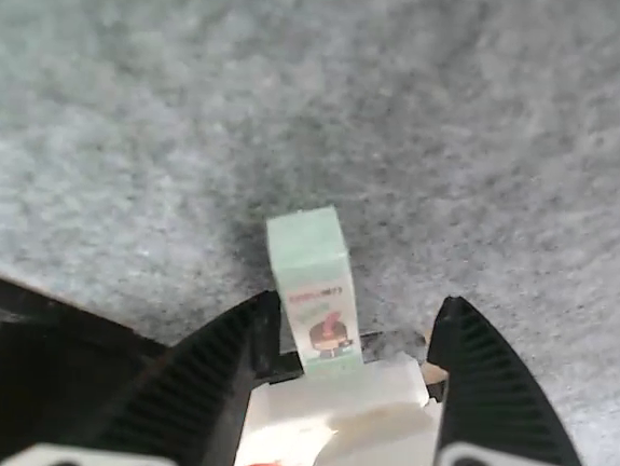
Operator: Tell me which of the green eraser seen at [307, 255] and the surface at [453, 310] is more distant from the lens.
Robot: surface at [453, 310]
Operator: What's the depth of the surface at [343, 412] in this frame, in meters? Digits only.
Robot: 0.148
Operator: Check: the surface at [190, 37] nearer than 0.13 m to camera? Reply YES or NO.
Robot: YES.
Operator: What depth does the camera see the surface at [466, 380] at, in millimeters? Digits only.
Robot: 96
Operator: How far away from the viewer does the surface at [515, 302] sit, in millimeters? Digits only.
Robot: 148
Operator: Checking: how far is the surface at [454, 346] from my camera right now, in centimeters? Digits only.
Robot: 11.0
